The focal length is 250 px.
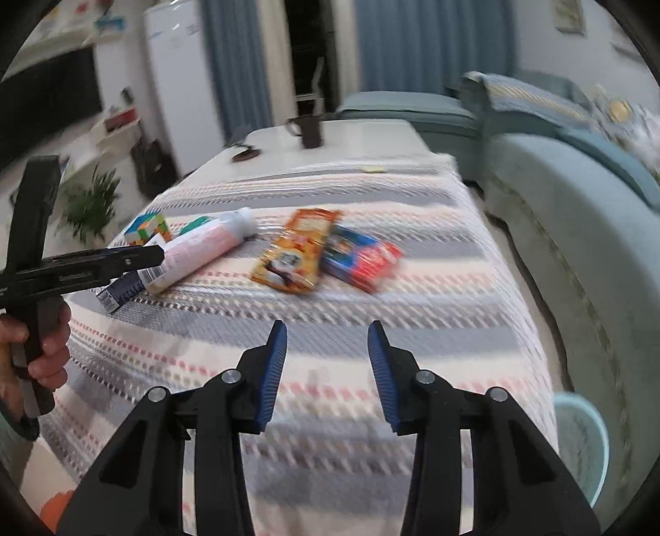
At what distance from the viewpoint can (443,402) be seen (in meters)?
0.064

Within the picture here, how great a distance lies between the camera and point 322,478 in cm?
12.6

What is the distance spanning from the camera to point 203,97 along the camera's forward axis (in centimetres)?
154.3

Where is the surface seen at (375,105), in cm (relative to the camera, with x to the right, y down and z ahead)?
(22.3, -79.3, 104.4)

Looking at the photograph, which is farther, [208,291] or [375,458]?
[208,291]

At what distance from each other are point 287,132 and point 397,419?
1.029m

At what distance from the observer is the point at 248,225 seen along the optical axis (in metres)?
0.316

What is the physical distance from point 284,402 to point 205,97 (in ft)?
7.466

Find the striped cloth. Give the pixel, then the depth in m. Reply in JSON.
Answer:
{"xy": [433, 289], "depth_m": 0.240}

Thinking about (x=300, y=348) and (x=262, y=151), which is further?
(x=262, y=151)

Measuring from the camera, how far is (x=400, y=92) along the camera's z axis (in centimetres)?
148.5

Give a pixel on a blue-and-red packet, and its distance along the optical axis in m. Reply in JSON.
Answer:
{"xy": [364, 260], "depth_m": 0.255}

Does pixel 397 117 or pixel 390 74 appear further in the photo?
pixel 390 74

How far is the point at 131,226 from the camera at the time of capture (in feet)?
1.045

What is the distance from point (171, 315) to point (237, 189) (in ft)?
1.017

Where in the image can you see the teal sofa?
(577, 231)

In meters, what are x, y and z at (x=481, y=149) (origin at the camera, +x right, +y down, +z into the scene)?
(0.751, -0.589, 0.998)

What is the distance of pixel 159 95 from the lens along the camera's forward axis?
4.317 ft

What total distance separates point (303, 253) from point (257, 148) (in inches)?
25.80

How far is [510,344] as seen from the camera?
179 millimetres
